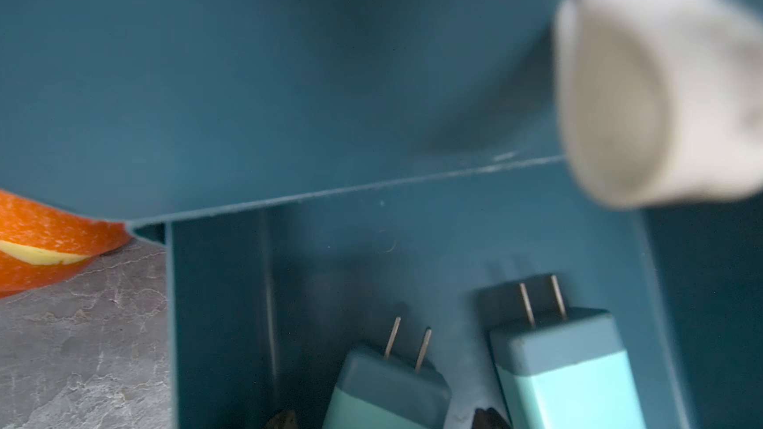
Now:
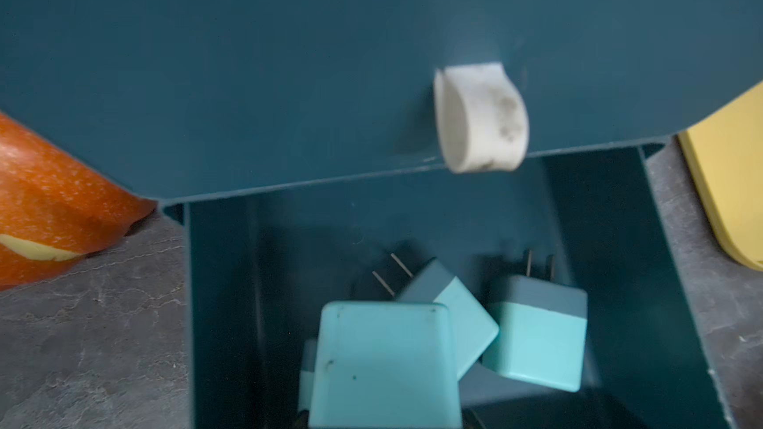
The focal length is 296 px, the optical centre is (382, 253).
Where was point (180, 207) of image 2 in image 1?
[160, 226]
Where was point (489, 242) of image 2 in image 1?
[553, 251]
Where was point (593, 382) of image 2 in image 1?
[687, 428]
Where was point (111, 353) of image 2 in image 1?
[128, 357]
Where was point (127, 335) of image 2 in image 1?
[143, 338]
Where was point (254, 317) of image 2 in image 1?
[267, 340]
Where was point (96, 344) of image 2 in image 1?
[114, 347]
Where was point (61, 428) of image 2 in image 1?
out of view
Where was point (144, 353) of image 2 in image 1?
[161, 358]
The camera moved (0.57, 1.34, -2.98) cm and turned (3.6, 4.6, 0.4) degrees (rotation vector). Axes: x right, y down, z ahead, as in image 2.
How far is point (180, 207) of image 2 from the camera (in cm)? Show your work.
In image 1: (160, 226)
Lens distortion: small
With the camera's turn undone = (160, 226) rotated by (-3.6, -4.6, -0.4) degrees = (121, 245)
Shift in x = 121 - 180 = -59 px
Pixels from centre = 121 - 382 = -261 px
Depth = (focal length * move right - pixels from centre * move ahead) / shift = (296 * 0.57 - (-261) * (-2.98)) / (-59) = (168.72 - 777.78) / (-59) = -609.06 / (-59) = 10.3 cm
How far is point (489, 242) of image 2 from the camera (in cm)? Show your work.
In image 1: (553, 251)
Lens distortion: small
With the camera's turn undone = (553, 251) rotated by (-3.6, -4.6, -0.4) degrees = (523, 268)
Shift in x = 523 - 489 = 34 px
Pixels from centre = 523 - 382 = 141 px
Depth = (focal length * move right - pixels from centre * move ahead) / shift = (296 * 0.57 - 141 * (-2.98)) / 34 = (168.72 - (-420.18)) / 34 = 588.9 / 34 = 17.3 cm
